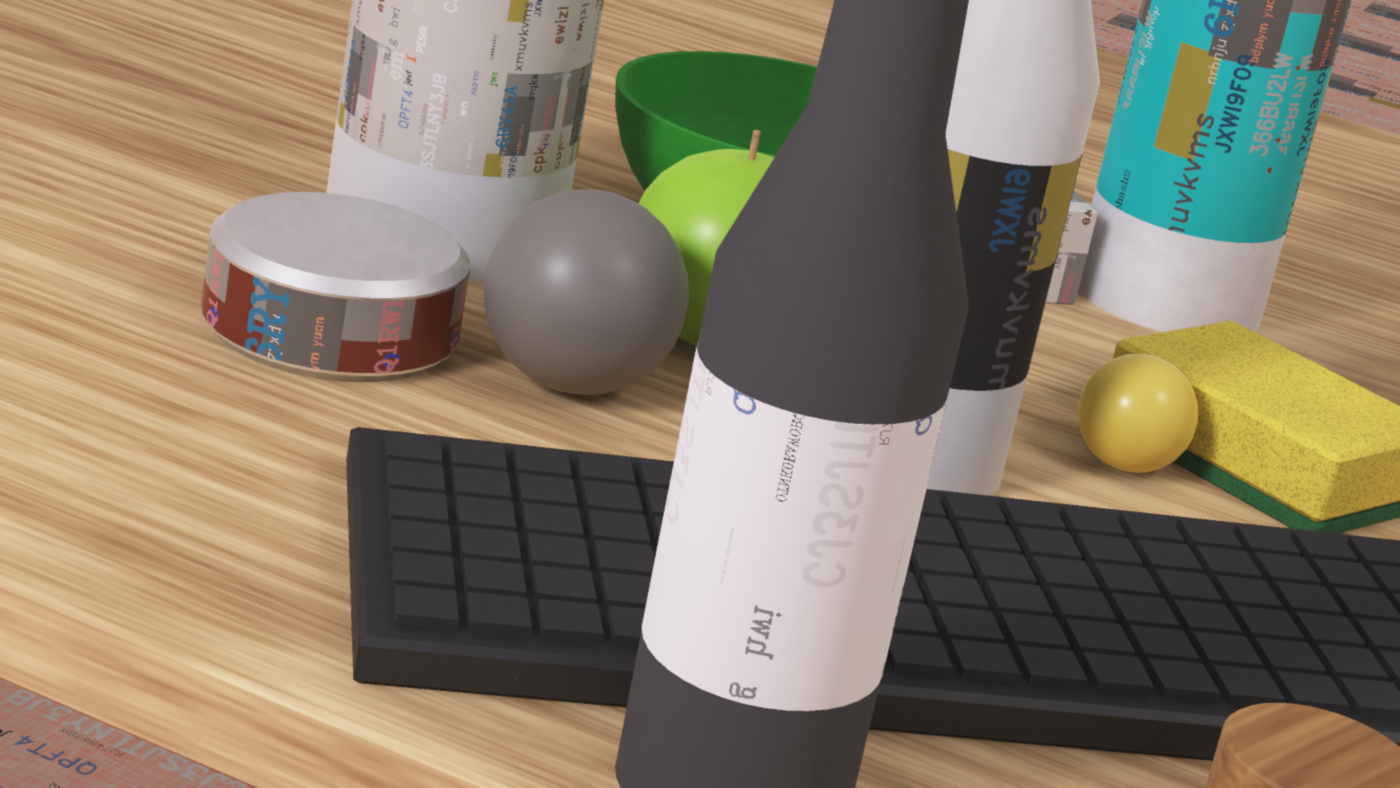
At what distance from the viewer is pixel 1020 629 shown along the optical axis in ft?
2.483

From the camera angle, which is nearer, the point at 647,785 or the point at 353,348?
the point at 647,785

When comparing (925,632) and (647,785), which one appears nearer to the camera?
(647,785)

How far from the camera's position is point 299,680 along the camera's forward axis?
27.34 inches

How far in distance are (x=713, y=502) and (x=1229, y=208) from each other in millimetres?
457

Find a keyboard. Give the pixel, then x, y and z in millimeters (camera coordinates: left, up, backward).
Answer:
(972, 620), at (-76, -63, -756)

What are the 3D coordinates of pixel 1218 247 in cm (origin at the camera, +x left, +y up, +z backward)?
(-19.7, 5.6, -103.8)

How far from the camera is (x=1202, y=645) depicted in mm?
768

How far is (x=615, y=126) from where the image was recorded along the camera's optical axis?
1.164 metres

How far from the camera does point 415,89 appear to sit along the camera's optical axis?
3.087 feet

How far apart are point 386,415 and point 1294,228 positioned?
0.512 m

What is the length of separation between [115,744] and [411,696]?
1385mm

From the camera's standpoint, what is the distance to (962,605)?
2.512 feet

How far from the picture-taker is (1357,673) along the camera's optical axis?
30.31 inches

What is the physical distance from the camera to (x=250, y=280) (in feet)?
2.817

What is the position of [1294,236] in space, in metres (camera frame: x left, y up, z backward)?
(-0.261, 0.069, -1.196)

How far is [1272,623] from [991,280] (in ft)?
0.443

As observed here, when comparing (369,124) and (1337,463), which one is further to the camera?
(369,124)
